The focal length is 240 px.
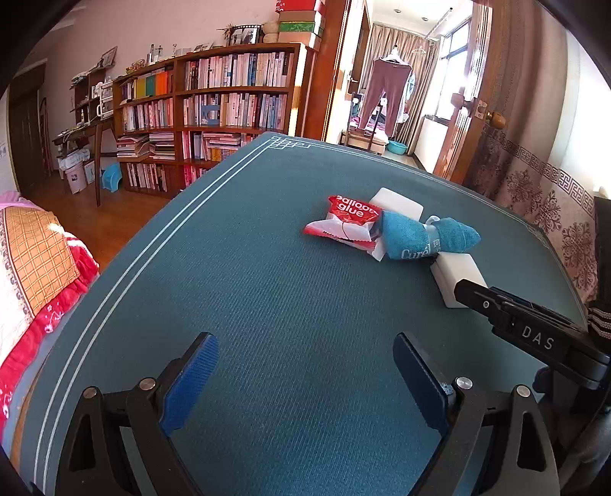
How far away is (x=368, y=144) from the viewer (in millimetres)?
2862

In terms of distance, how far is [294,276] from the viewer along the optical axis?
7.68 inches

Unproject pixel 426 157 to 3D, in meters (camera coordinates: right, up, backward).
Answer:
(1.880, 1.743, -3.067)

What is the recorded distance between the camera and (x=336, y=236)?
0.22m

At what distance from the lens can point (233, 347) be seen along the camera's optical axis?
0.479ft

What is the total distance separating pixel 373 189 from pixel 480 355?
265 millimetres

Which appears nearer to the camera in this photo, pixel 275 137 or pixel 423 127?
pixel 275 137

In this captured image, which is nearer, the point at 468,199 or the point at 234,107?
the point at 468,199

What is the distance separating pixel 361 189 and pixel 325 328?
0.23m

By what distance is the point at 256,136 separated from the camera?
1.18 m

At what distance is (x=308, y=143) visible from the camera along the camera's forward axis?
43.5cm

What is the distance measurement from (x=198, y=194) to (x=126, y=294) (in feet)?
0.52

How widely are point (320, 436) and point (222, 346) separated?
8.6cm

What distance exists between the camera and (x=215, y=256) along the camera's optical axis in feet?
0.65

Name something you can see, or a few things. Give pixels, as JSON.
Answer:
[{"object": "bed", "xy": [34, 267]}]

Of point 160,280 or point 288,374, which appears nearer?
point 288,374

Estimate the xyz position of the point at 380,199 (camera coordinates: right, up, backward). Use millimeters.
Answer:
(83, 78, -249)

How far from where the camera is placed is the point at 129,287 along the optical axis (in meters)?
0.16
